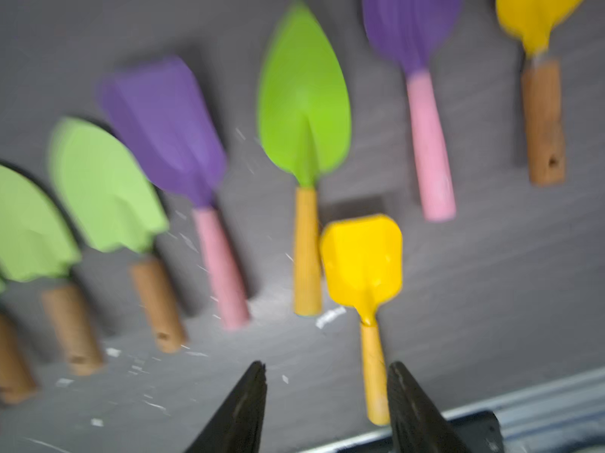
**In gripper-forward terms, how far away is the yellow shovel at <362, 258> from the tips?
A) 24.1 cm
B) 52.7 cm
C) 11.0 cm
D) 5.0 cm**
C

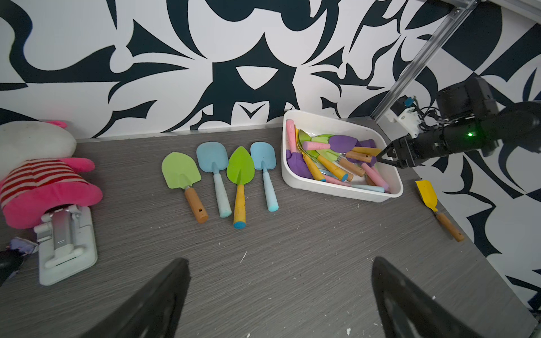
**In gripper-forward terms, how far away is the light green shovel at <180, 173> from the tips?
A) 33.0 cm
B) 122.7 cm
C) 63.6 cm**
A

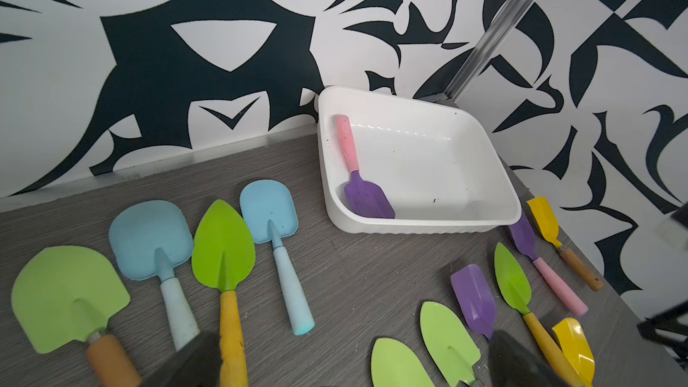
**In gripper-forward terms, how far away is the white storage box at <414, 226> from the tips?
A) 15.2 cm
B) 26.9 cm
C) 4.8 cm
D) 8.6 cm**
B

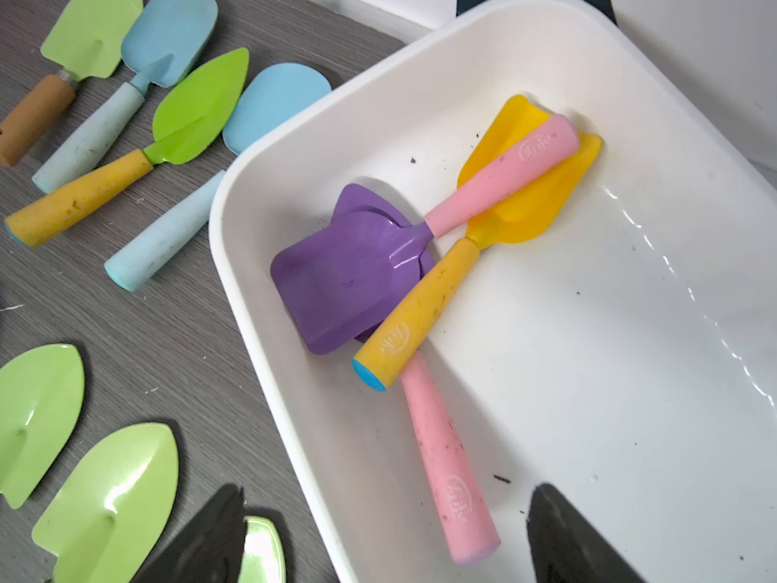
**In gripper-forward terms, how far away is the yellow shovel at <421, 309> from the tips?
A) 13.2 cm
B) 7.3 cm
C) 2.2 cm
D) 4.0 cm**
A

